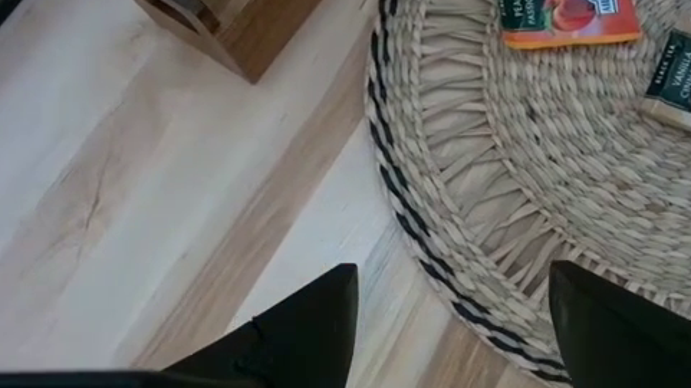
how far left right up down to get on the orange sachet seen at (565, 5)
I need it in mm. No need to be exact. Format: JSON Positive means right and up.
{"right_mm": 73, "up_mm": 72}
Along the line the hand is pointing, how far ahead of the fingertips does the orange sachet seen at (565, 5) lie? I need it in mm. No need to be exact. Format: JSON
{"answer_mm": 183}
